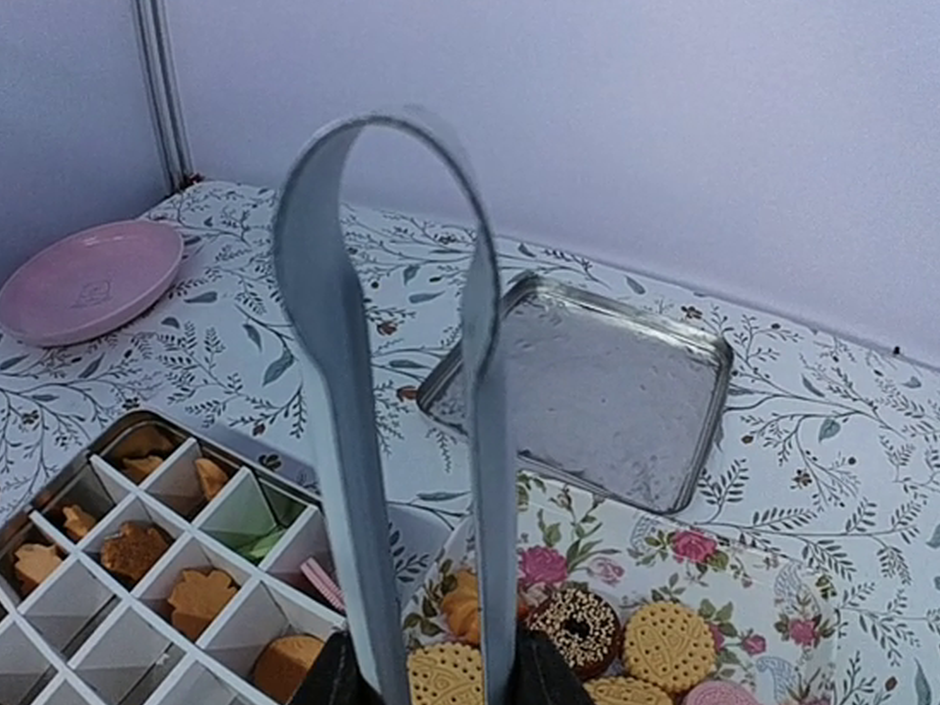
<question>Lateral offset, tool tip to the round golden cookie at 666,639?</question>
<answer>right by 110 mm</answer>
<question>How much space is there between your fingertips and the metal tray at 618,387?</question>
<answer>about 325 mm</answer>
<question>If the end effector travels 200 mm straight along where it's pointed, does it stop short of the round golden cookie at 666,639? (yes/no)</question>
<answer>no</answer>
